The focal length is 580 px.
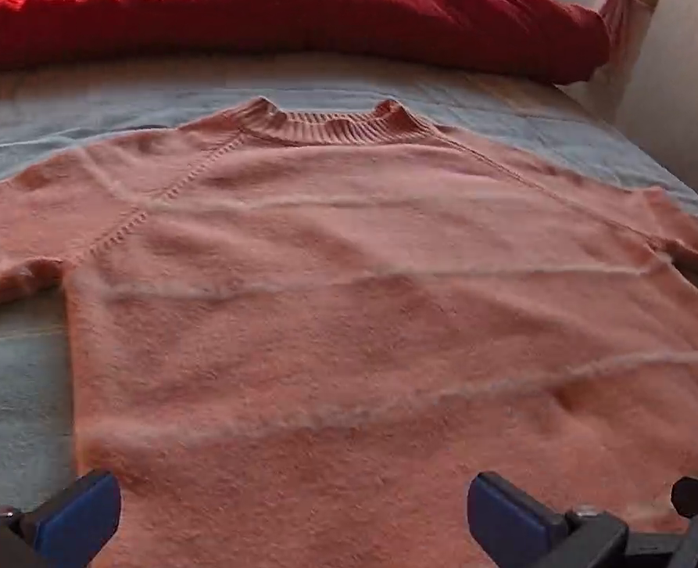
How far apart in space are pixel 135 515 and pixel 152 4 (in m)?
0.594

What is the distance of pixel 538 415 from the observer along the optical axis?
0.282m

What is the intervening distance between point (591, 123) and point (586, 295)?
54.7 centimetres

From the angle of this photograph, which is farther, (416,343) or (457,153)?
(457,153)

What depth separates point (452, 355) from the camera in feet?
0.993

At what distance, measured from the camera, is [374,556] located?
8.18 inches

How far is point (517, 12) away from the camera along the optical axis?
855 millimetres

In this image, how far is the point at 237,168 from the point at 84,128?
6.45 inches

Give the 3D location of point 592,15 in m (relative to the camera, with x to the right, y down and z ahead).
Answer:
(0.455, -0.501, 0.932)

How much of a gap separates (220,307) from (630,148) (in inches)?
28.15

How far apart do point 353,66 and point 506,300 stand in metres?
0.491

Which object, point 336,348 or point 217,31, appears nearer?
point 336,348

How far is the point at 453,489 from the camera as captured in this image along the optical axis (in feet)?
0.779

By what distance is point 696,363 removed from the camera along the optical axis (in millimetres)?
360

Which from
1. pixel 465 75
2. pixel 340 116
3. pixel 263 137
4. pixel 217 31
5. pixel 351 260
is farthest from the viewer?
pixel 465 75

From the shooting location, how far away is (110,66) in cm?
59.8

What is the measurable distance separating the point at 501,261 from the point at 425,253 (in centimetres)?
5.4

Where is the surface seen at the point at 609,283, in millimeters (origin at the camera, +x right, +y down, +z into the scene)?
(194, -4, 405)

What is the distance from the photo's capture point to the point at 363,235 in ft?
1.225

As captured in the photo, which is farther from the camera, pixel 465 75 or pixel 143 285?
pixel 465 75

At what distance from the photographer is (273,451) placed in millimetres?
235

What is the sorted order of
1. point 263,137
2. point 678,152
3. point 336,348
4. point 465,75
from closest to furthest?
point 336,348
point 263,137
point 465,75
point 678,152

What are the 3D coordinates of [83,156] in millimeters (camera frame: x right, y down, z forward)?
(-198, -100, 402)
